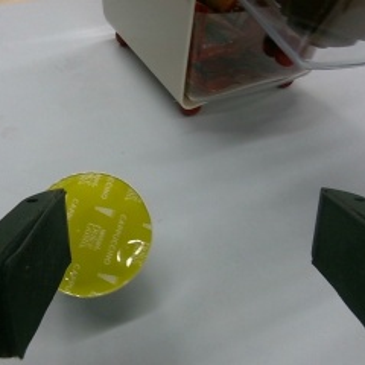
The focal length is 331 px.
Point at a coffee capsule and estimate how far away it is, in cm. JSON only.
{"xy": [104, 232], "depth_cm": 14.0}
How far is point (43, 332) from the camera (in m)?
0.145
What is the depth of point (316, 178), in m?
0.214
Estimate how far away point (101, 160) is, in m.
0.217
